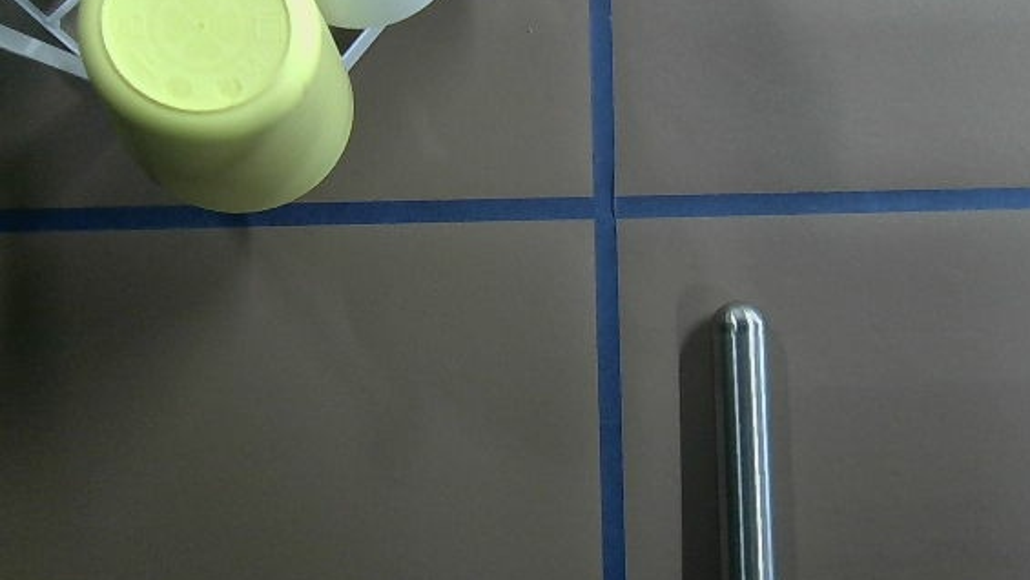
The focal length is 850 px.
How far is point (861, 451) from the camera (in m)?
0.37
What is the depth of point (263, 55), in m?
0.21
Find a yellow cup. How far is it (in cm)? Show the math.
Pixel: (208, 50)
Edge pixels: (116, 117), (319, 15)
Apparent size = √((319 - 116)² + (117 - 15)²) = 227 px
Actual size ≈ 5.6 cm
Distance = focal length × actual size / apparent size = 850 × 5.6 / 227 = 21.0 cm
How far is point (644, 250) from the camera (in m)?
0.37
